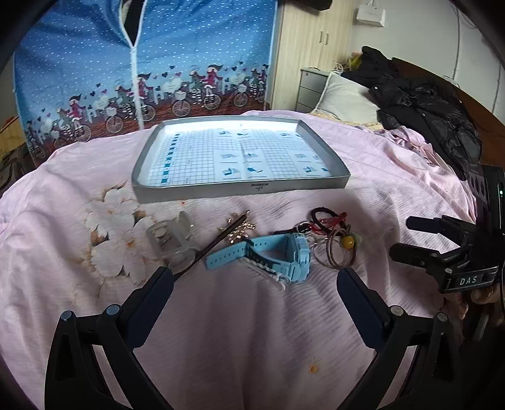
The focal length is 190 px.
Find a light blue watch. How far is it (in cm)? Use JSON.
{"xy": [293, 245], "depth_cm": 19.8}
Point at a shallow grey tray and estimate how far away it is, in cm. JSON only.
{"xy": [146, 192], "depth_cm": 23.9}
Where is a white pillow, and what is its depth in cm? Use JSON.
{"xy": [344, 98], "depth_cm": 73.6}
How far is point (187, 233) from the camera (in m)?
0.20
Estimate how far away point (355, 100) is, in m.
0.72
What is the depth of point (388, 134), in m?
0.58
